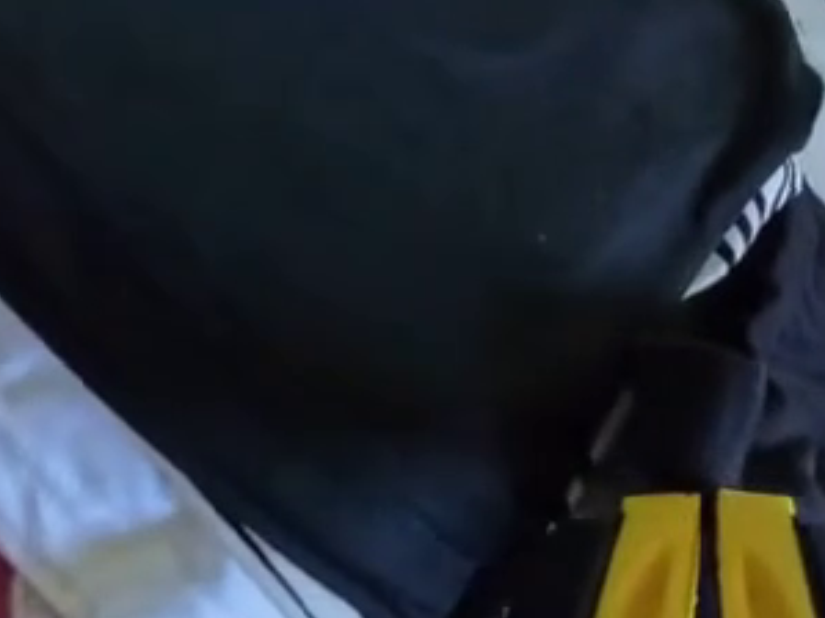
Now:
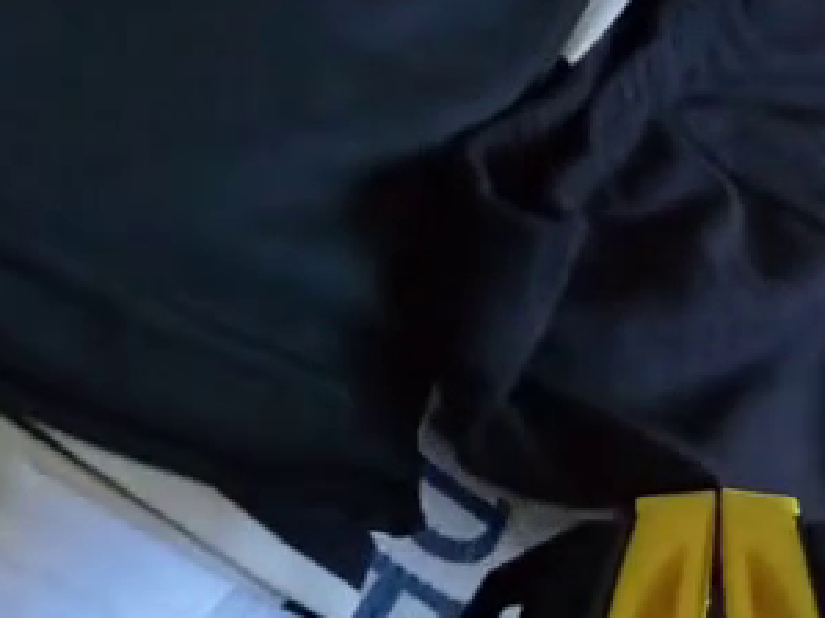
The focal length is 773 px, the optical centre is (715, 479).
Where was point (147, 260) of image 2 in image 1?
[369, 443]
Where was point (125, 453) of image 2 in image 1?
[310, 572]
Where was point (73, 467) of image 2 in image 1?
[266, 572]
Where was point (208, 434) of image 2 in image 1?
[371, 573]
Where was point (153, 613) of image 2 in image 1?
out of view
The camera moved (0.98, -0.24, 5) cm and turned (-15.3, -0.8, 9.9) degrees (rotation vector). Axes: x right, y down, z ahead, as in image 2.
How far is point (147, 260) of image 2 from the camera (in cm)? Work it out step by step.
In image 1: (369, 443)
Lens distortion: too large to triangulate
Depth by eye ≈ 8.8 cm
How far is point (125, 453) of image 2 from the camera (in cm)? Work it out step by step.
In image 1: (310, 572)
Lens distortion: too large to triangulate
Depth by eye ≈ 9.7 cm
